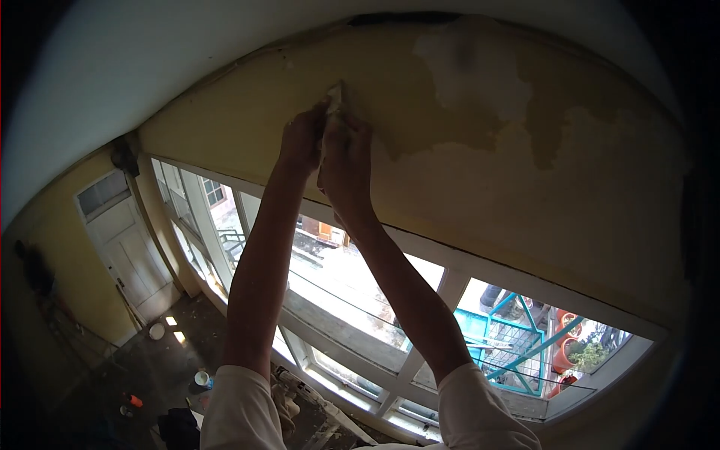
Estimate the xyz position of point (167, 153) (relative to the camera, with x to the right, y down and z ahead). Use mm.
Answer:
(-1027, -424, 965)

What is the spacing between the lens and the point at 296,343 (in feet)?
4.144

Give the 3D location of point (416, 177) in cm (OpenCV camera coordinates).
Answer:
(9.6, -6.9, 30.5)

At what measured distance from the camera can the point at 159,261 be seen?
7.821 ft

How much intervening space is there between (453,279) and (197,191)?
1.411 metres

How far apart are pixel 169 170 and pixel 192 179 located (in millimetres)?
737

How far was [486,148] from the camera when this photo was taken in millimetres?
224

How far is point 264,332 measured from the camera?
246 millimetres

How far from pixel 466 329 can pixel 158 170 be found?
3.227 m

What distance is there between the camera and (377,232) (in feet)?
0.749

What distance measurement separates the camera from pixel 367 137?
0.807 ft

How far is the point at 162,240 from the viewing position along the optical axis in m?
2.303

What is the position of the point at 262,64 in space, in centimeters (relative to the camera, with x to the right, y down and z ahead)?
(-16.0, -30.7, 33.4)

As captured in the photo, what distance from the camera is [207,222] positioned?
1.319 m

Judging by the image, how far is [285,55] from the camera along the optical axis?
30.3 cm
